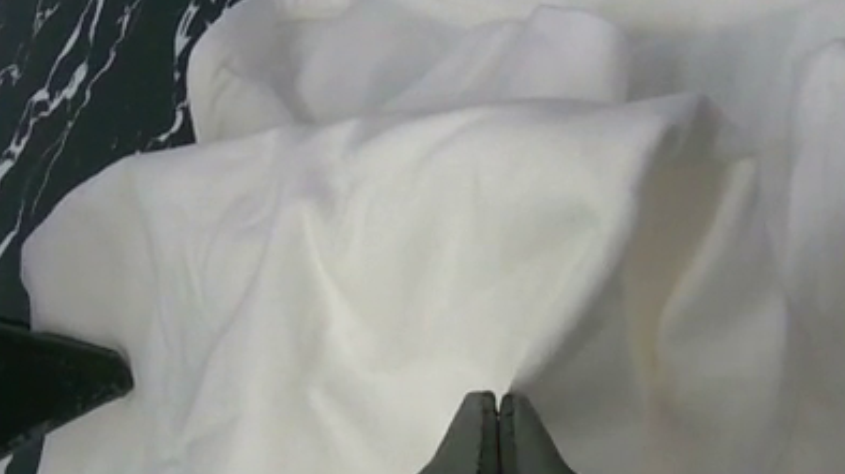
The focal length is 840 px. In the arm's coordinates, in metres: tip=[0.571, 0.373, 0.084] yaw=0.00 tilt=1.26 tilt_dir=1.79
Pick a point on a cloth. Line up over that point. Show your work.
Cloth: at (803, 200)
Where the gripper would land: (654, 459)
Gap right in the image ≈ 0.049 m
Gap up in the image ≈ 0.042 m
Image right, in the arm's axes = (cos(yaw), sin(yaw)) = (cos(0.00), sin(0.00)) = (1.000, 0.000)
Image up, in the arm's axes = (-sin(yaw), cos(yaw)) = (0.000, 1.000)
Move = gap right × image right + gap up × image up = 0.049 × (1.000, 0.000) + 0.042 × (0.000, 1.000) = (0.049, 0.042) m
New position = tip + move = (0.571, 0.373) + (0.049, 0.042) = (0.620, 0.415) m
Distance to move = √(0.049² + 0.042²) = 0.065 m
Lined up to begin with (within 0.02 m)? 0.065 ≥ 0.02, so no
